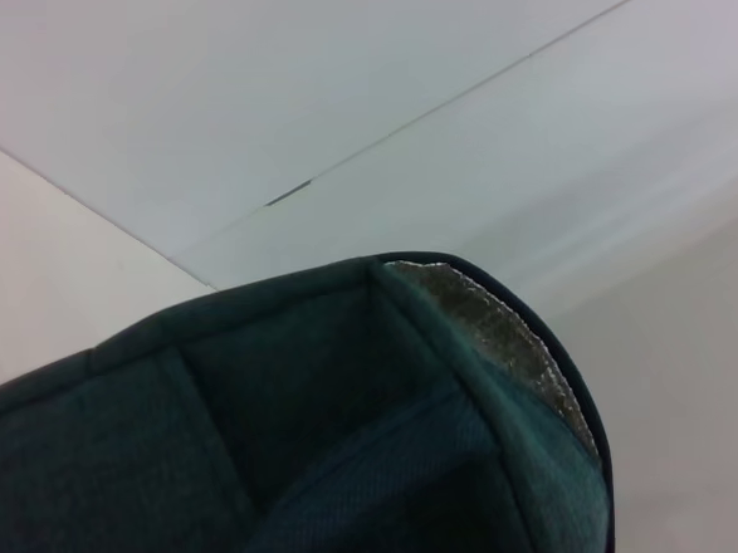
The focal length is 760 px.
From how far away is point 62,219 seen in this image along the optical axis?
1.655ft

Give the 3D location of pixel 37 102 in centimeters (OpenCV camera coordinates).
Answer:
(-19.1, -10.1, 44.5)

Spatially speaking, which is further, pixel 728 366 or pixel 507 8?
pixel 728 366

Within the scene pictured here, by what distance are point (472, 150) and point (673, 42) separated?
213 mm

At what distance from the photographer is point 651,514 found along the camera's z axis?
1512mm

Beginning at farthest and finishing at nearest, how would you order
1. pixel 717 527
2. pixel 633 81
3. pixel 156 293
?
pixel 717 527 > pixel 633 81 > pixel 156 293

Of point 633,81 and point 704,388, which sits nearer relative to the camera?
point 633,81

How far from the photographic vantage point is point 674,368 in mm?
1542

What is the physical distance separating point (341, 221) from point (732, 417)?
1.111m

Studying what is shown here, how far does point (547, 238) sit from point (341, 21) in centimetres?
66.1

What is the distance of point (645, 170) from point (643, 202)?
140mm

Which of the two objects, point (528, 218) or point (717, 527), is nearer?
point (528, 218)

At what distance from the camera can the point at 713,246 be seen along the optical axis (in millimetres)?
1560

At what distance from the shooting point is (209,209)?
62.8 cm

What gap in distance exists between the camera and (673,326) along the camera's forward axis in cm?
155.2

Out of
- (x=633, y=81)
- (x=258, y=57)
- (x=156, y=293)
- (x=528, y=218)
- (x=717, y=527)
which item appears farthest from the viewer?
(x=717, y=527)

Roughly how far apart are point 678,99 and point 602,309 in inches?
30.21

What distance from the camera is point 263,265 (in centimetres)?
76.5

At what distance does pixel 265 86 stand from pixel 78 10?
0.145 m

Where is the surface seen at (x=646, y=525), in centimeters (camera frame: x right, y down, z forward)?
(54.0, 48.7, 151.0)

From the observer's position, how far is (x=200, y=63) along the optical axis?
1.560ft

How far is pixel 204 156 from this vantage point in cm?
56.0

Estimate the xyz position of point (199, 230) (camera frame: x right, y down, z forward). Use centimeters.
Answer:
(-14.4, -3.9, 64.9)
